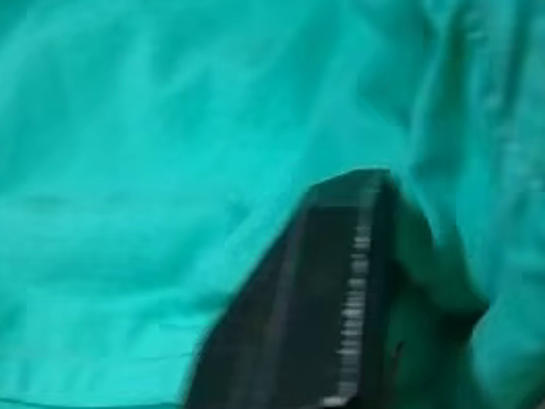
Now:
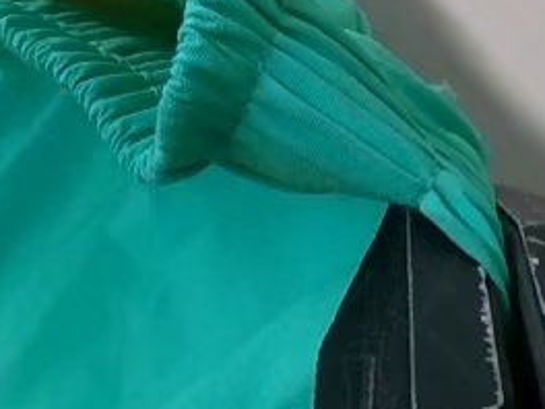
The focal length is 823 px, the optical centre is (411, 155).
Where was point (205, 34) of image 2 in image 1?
moved
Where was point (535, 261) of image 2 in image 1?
on the gripper
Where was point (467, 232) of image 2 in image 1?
moved
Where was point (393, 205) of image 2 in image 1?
on the gripper
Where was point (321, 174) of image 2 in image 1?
moved
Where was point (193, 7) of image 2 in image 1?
moved
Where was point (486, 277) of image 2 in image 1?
on the gripper
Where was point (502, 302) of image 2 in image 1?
on the gripper
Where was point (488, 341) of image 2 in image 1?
on the gripper
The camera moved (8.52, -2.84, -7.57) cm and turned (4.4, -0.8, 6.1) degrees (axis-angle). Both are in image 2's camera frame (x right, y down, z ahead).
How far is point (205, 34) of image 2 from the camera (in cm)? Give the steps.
Same point in image 1: it moved, so can't triangulate
Depth ~ 8.1 cm
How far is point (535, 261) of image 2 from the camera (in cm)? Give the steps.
Same point in image 1: it moves with the camera, so can't triangulate
Depth ~ 6.9 cm
